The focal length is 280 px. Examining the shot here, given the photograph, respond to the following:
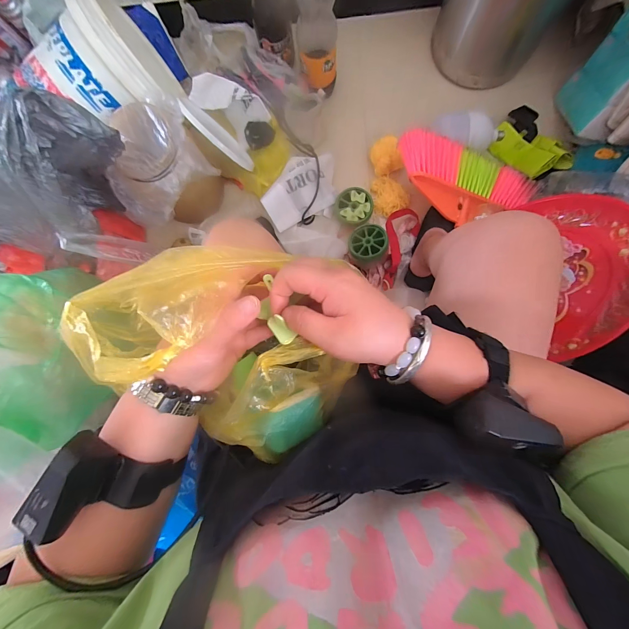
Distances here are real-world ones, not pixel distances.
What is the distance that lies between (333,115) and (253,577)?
3.308 feet

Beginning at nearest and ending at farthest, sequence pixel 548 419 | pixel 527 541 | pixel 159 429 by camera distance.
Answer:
1. pixel 527 541
2. pixel 548 419
3. pixel 159 429

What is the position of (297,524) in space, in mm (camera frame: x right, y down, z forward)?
(-11, 131, 177)

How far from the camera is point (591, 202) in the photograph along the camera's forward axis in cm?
57.1

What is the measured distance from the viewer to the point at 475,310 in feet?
1.226

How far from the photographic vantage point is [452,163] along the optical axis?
67.9cm

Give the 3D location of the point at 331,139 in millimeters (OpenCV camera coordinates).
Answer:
(50, -524, 851)

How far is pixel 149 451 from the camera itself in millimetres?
239

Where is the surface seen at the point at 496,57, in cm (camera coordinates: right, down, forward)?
(46.6, -65.8, 72.6)

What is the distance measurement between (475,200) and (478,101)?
12.93 inches

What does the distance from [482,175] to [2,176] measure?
99.3cm

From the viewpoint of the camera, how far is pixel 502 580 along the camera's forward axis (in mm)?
131

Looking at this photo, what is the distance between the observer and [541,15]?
65.5cm

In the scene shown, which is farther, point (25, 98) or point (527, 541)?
point (25, 98)

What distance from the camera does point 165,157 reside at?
1.943 ft

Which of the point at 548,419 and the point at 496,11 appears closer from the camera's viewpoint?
the point at 548,419

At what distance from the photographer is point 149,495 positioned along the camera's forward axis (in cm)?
24.2

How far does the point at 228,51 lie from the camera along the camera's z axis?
0.831m

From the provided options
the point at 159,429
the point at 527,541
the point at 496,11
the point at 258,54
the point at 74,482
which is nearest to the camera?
the point at 527,541

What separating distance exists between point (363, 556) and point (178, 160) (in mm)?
742

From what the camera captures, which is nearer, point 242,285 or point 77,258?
point 242,285

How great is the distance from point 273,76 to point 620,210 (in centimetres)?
85.4

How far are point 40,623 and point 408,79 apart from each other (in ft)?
3.762
